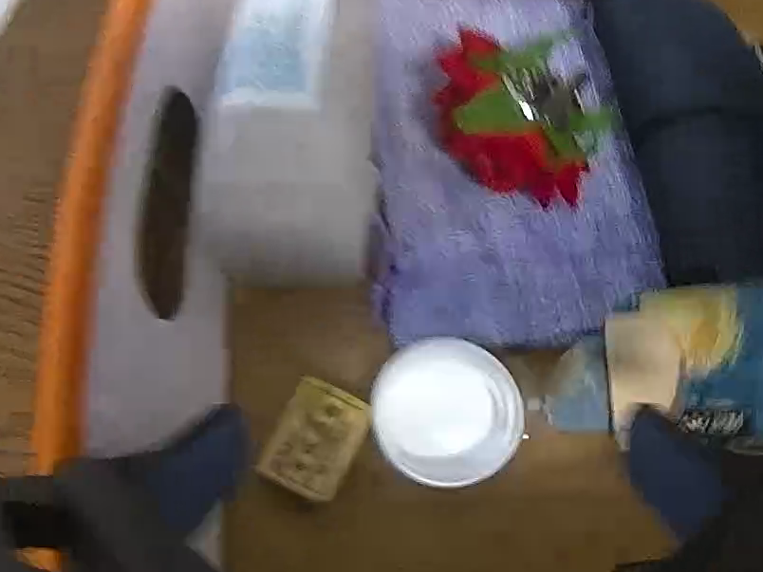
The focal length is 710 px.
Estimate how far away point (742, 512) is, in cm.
7.9
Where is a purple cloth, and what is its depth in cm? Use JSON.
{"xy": [506, 213], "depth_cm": 22.3}
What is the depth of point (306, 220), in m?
0.18
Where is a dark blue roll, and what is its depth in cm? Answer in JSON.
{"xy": [705, 147], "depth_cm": 21.2}
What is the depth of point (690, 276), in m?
0.20
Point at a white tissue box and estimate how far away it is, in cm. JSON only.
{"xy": [297, 119], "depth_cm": 16.5}
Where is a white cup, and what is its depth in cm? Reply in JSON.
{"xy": [449, 413], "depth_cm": 19.1}
